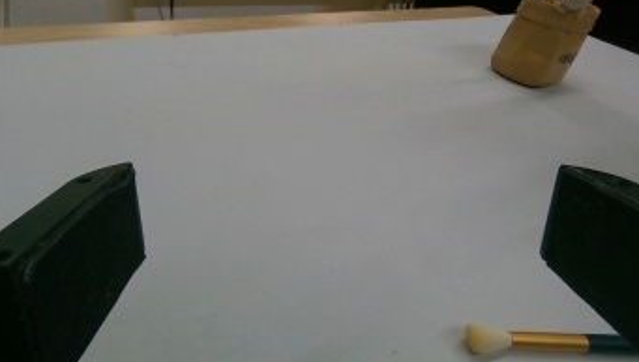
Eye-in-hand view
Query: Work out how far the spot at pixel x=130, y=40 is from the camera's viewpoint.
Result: approx. 35.2 cm
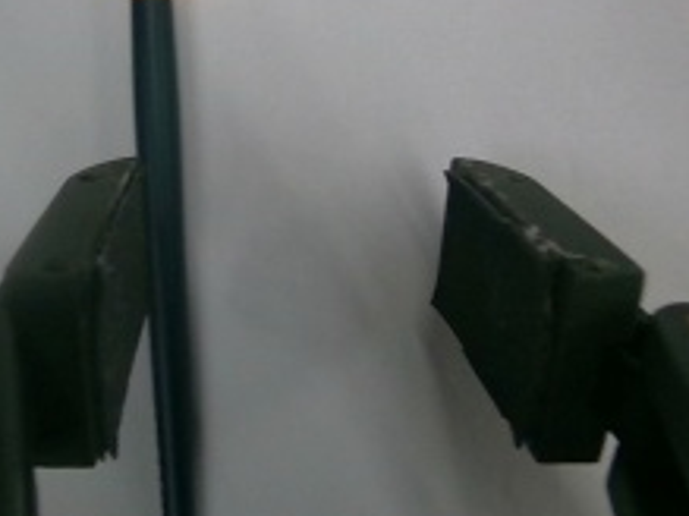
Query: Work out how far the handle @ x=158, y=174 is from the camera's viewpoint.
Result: approx. 11.8 cm
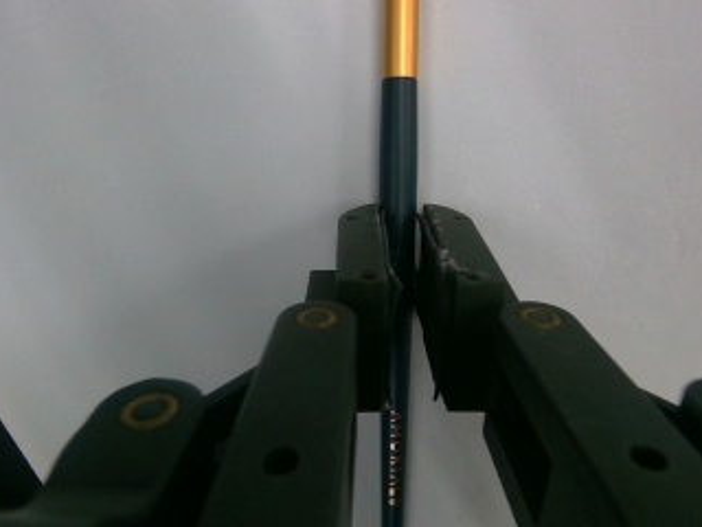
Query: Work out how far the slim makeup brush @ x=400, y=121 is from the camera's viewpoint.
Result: approx. 10.8 cm
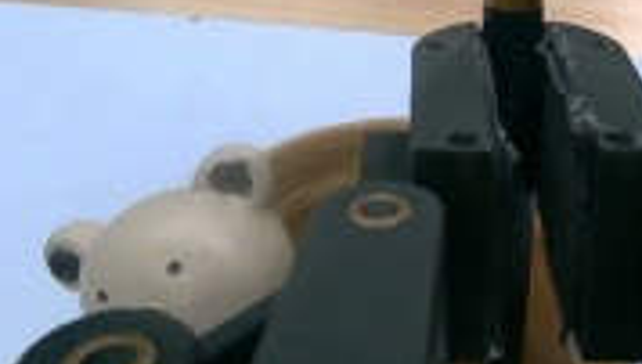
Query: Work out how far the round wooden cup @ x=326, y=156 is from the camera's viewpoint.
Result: approx. 15.4 cm
